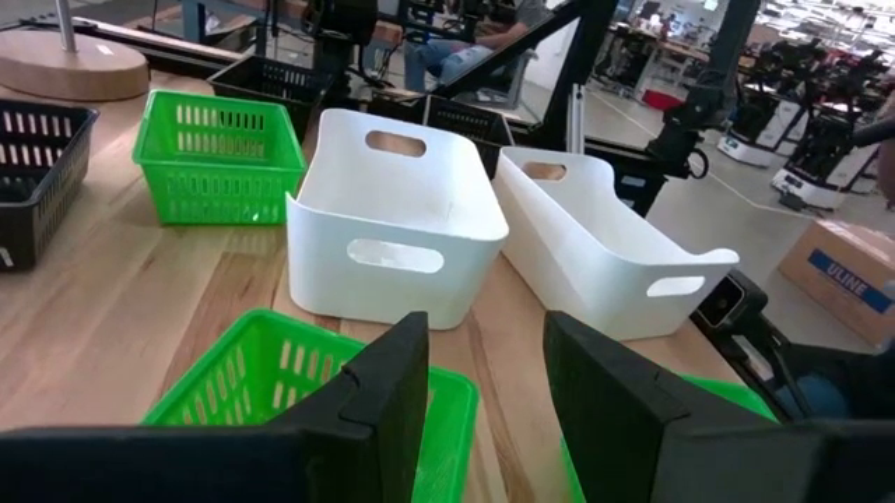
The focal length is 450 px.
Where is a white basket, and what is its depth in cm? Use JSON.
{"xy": [399, 229], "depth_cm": 26.0}
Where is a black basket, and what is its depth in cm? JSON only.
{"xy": [45, 130], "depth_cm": 33.4}
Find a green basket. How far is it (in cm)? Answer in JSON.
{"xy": [200, 183], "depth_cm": 32.0}
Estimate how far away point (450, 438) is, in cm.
20.1
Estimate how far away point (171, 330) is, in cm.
25.7
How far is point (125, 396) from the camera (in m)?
0.218
